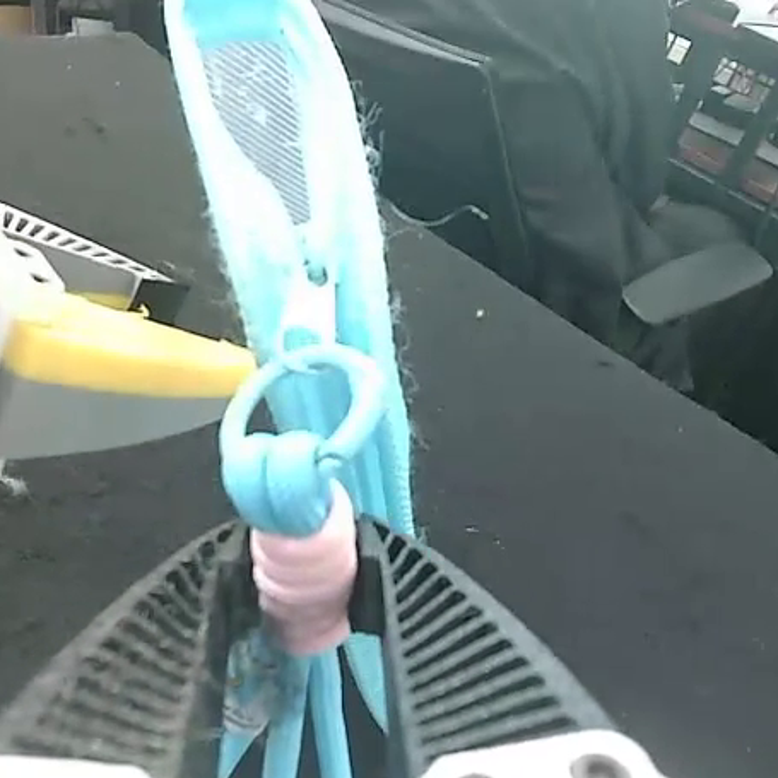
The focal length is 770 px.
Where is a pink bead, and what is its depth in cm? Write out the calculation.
Position in the image: (303, 577)
Edges: (253, 576), (357, 564)
Size in the image = √((357 - 253)² + (576 - 564)²) = 105 px
Real size ≈ 1.6 cm
Depth = focal length · real size / size in the image = 770 · 1.6 / 105 = 11.7 cm
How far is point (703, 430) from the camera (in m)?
0.431
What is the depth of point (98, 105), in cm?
54.3
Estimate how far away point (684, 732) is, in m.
0.290
